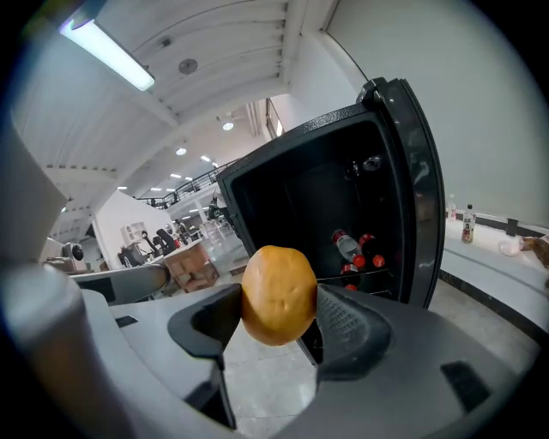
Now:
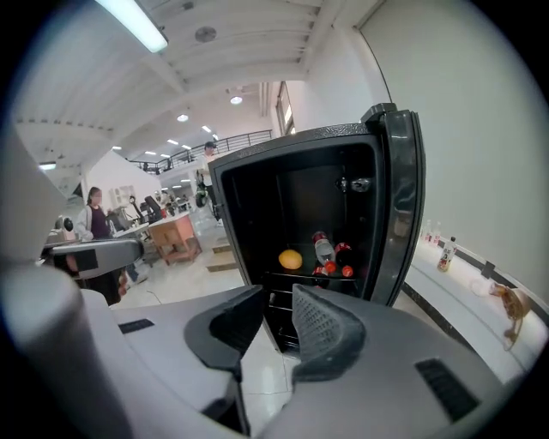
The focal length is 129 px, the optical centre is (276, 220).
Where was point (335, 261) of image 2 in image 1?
[363, 254]
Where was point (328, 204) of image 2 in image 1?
[341, 199]
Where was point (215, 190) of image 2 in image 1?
[227, 203]
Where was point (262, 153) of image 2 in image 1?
[269, 153]
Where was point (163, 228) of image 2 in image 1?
[178, 258]
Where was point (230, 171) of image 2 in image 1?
[239, 178]
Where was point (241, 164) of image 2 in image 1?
[249, 169]
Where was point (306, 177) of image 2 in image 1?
[313, 177]
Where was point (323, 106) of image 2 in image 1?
[311, 112]
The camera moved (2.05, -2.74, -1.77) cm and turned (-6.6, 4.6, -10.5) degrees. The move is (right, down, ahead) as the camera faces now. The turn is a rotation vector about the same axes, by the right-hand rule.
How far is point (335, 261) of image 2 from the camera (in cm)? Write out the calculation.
Match in image 1: (363, 254)
Lens distortion: too large to triangulate
Estimated depth ~ 40.5 cm
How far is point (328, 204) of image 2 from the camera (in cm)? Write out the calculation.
Match in image 1: (341, 199)
Lens distortion: small
Corrected for the turn = (341, 199) rotated by (6.6, -4.6, 10.5) degrees = (334, 196)
Shift in y = 196 - 204 = -8 px, too small to triangulate
Estimated depth ~ 51.6 cm
